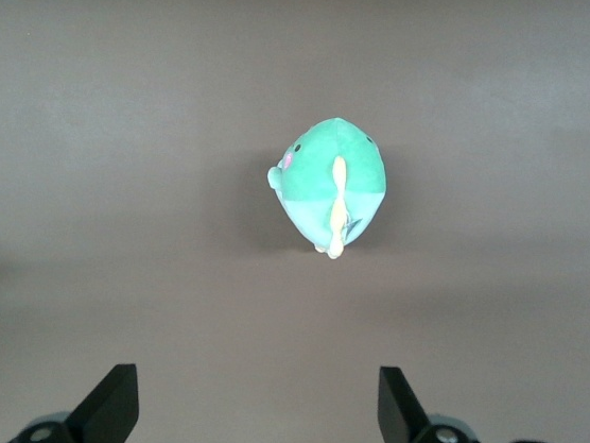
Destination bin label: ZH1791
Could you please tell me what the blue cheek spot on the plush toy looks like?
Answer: The visible cheek spot on the plush toy is actually pink, not blue.
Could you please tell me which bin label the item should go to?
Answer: ZH1791
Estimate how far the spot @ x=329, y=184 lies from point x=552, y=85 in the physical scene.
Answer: 371 millimetres
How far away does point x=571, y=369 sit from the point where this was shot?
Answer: 587 millimetres
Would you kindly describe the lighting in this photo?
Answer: The lighting is fairly dim and diffuse, with soft shadows on the grey surface.
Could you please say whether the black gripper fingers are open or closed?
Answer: They are open.
